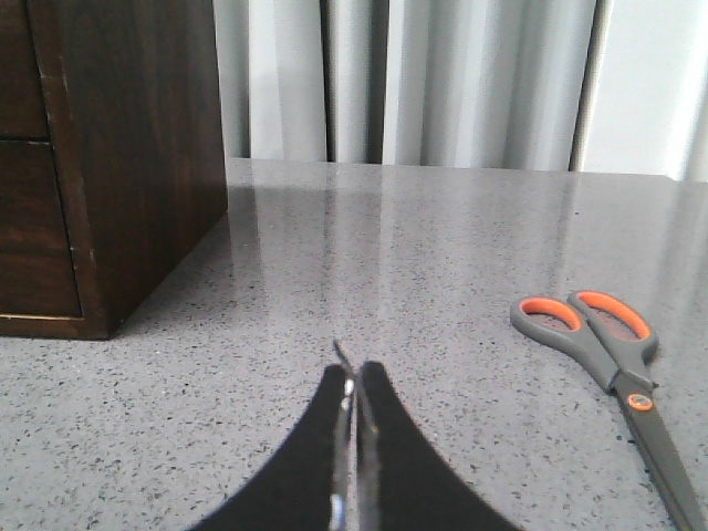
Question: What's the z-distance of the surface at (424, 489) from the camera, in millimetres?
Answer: 71 millimetres

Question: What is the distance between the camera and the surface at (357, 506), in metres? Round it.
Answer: 0.10 metres

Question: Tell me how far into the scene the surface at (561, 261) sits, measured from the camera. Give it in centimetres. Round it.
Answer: 44 centimetres

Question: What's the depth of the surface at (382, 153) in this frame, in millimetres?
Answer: 763 millimetres

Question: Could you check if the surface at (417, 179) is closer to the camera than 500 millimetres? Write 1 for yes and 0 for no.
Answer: 0

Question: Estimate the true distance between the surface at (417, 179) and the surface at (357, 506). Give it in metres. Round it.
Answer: 0.60 metres

